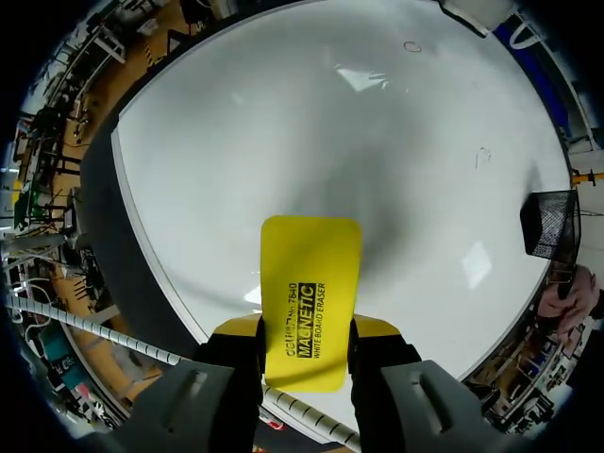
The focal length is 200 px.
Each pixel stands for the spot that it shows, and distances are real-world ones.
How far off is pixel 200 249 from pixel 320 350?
0.126 m

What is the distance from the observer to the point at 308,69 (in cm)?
14.4

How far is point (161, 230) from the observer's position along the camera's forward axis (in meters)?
0.153

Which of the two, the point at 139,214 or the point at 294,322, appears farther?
the point at 139,214

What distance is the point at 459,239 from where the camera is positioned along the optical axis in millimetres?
150

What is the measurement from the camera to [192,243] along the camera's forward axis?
15.3 centimetres

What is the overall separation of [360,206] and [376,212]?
14 millimetres

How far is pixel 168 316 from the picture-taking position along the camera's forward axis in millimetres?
158

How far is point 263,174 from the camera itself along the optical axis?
15.0 cm

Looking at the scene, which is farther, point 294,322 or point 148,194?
point 148,194

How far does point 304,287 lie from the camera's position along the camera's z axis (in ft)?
0.292

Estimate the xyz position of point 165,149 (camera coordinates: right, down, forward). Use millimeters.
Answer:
(-141, -81, 149)

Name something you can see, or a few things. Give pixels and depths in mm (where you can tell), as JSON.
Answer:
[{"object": "red ring", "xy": [413, 45]}, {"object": "eraser", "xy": [310, 293], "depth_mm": 89}]

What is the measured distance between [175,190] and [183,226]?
36 mm

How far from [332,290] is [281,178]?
96 mm

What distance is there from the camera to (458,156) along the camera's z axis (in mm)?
146

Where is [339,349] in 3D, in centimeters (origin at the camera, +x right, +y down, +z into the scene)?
(1.6, 6.0, 8.7)
